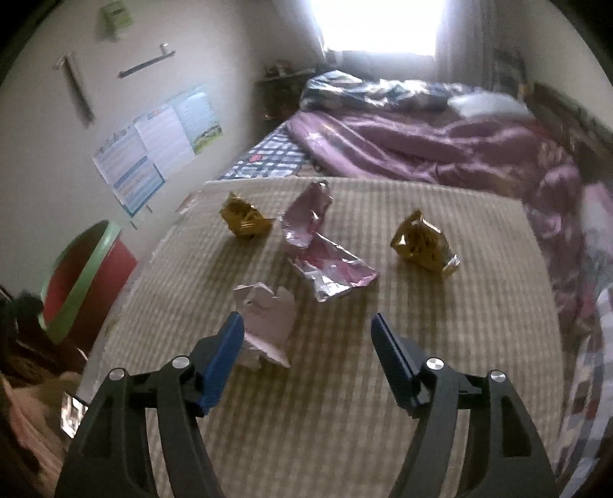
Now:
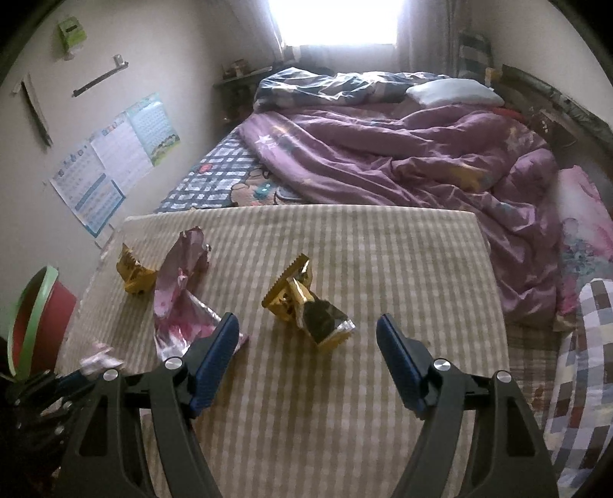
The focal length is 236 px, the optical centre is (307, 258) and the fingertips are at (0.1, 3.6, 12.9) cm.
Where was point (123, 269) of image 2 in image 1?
[231, 214]
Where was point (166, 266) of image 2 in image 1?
[291, 210]
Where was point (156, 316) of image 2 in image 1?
[294, 247]
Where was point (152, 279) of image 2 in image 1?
[263, 225]
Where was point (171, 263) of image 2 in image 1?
[297, 207]
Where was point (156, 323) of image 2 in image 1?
[292, 254]
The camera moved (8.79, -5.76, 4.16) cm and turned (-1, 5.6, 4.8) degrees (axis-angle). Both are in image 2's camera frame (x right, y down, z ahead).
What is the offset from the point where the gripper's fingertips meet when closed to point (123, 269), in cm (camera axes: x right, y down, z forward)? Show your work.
In image 1: (231, 214)
Lens distortion: too large to triangulate
Estimated depth ≈ 20.4 cm
Right of the camera ≈ -20.4 cm
Down from the camera ≈ 1.2 cm
Offset = (right, down, depth) - fingertips = (-20.4, 1.2, 20.4) - (0.1, 3.6, 12.9) = (-20.5, -2.4, 7.5) cm
Would closing now pinch that exact spot? no
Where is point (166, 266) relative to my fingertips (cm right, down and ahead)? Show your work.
In image 1: (291, 210)
Lens distortion: too large to triangulate
Estimated depth ≈ 18.6 cm
Right of the camera ≈ -12.7 cm
Down from the camera ≈ 0.7 cm
Offset = (right, down, depth) - fingertips = (-12.7, 0.7, 18.6) - (0.1, 3.6, 12.9) = (-12.8, -2.9, 5.7) cm
Would closing now pinch that exact spot? no
